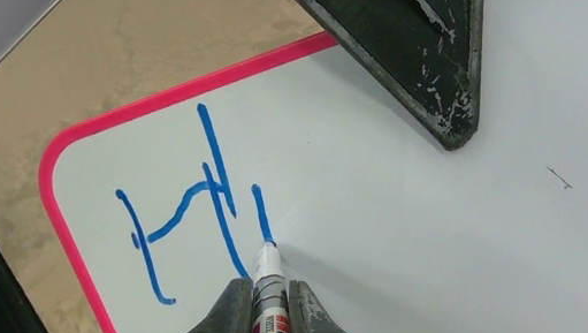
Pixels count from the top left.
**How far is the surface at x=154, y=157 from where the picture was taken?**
Roughly 18.1 cm from the viewpoint.

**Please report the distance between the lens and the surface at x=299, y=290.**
It's 12.8 cm away.

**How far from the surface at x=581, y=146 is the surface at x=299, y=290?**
10.3 cm

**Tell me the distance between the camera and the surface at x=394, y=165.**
Roughly 17.1 cm from the viewpoint.

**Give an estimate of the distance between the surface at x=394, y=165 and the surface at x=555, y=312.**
~7.4 cm

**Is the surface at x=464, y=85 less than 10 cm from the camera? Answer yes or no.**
No

